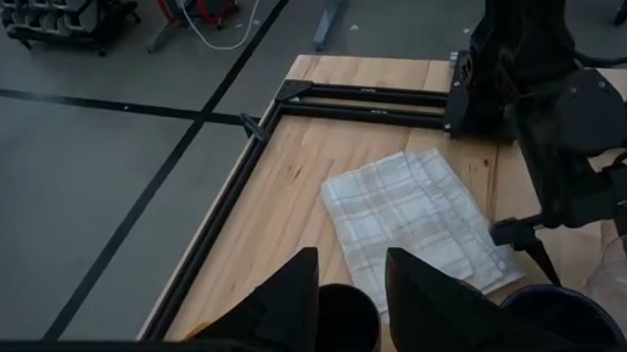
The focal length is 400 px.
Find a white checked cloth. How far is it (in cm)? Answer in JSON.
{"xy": [399, 202], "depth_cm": 57.2}
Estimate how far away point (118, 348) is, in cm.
3.5
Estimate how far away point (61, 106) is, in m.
2.569
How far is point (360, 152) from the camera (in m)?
0.670
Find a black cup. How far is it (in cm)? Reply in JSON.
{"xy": [548, 306], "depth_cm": 35.9}
